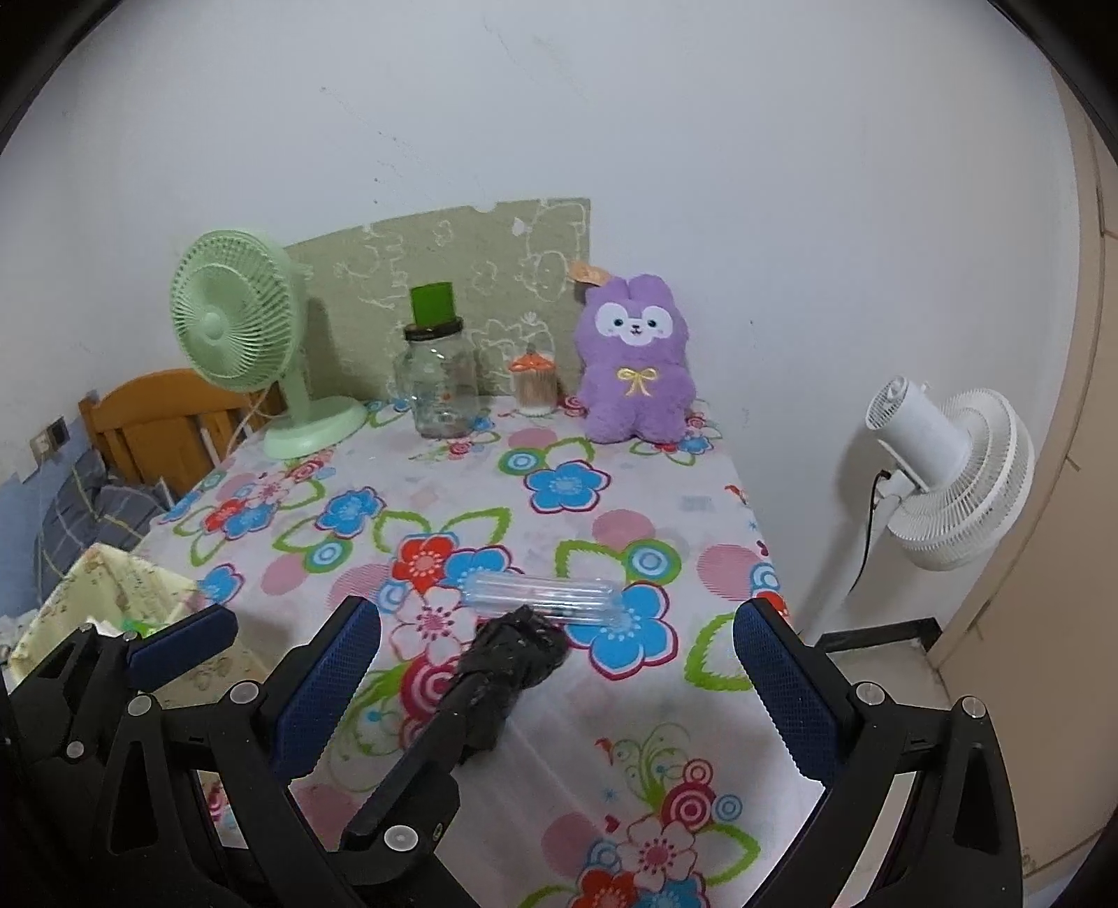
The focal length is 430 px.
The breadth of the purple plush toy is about 12.2 centimetres.
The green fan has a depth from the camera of 35.4 centimetres.
